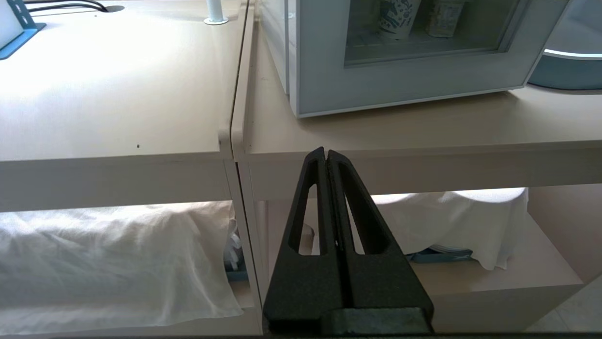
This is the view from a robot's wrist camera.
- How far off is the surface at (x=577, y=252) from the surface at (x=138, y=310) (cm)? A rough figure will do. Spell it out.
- one hundred nine centimetres
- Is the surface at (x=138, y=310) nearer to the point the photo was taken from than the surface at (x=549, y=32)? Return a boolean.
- false
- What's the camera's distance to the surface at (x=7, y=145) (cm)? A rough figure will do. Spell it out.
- forty centimetres
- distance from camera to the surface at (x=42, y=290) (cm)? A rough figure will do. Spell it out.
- seventy-two centimetres
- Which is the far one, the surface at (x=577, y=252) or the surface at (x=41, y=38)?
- the surface at (x=577, y=252)
